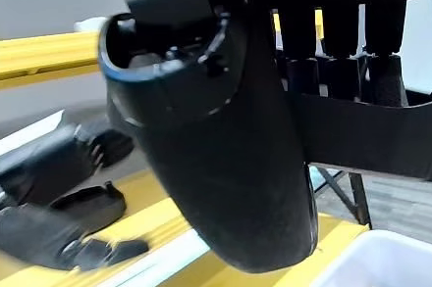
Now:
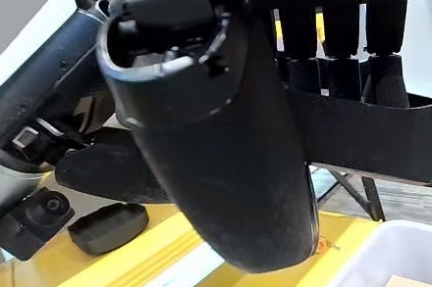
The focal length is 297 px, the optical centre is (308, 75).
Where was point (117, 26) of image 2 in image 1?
on the gripper
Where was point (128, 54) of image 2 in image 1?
on the gripper
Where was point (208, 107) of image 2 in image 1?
on the gripper
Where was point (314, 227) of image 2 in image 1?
on the gripper
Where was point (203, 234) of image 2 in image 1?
on the gripper
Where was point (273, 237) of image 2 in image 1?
on the gripper
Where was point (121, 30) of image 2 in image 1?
on the gripper
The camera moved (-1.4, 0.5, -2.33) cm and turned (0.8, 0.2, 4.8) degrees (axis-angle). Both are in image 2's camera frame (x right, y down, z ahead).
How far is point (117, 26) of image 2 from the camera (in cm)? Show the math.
Match in image 1: it moves with the camera, so can't triangulate
Estimated depth ≈ 6.0 cm
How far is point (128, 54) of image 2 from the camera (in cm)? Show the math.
Match in image 1: it moves with the camera, so can't triangulate
Estimated depth ≈ 6.0 cm
